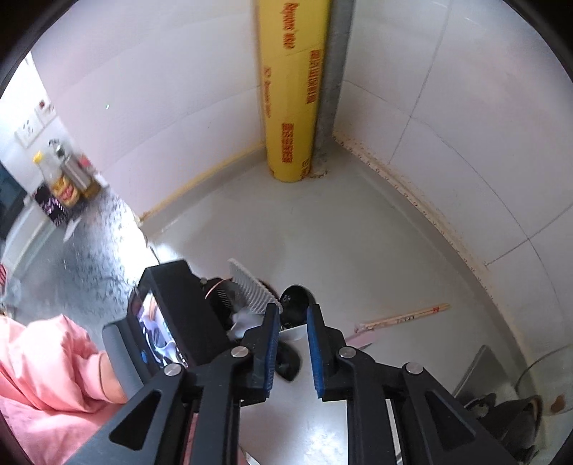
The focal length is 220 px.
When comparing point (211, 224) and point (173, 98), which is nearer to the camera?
point (173, 98)

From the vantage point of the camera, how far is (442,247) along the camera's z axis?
0.381m

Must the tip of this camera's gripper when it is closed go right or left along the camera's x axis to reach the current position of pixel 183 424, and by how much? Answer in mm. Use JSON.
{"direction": "left", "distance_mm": 35}

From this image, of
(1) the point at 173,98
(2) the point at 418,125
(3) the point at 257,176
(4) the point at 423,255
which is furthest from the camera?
(3) the point at 257,176

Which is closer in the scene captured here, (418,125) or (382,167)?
(418,125)

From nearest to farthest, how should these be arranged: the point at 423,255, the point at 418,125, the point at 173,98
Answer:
the point at 173,98, the point at 418,125, the point at 423,255

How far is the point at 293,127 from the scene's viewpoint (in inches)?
12.80

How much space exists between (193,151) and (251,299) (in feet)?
0.951

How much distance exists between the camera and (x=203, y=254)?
38.3 centimetres

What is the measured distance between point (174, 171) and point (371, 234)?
0.389m

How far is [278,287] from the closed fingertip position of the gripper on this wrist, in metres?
0.237

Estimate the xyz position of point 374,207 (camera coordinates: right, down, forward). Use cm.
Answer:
(17.7, -8.7, 43.5)

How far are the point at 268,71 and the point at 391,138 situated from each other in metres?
0.262

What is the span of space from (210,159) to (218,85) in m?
0.149

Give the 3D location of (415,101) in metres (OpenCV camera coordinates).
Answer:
(0.210, -0.248, 0.263)

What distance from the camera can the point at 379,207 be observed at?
43.4 cm

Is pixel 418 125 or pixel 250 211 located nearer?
pixel 418 125

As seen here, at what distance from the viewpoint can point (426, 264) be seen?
382mm

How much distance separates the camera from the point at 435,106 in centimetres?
23.8

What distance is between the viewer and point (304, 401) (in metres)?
0.286

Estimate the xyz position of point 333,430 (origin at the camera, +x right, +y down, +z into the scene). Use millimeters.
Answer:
(72, 296, 263)

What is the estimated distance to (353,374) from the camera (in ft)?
0.208

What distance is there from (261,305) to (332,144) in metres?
0.437

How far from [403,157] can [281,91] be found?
262 millimetres

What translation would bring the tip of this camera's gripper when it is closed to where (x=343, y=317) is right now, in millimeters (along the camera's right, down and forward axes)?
(88, 77, 215)

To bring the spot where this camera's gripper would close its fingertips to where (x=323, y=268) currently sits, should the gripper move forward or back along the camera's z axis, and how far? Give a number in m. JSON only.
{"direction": "forward", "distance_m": 0.251}

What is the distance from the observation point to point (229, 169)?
42.4cm
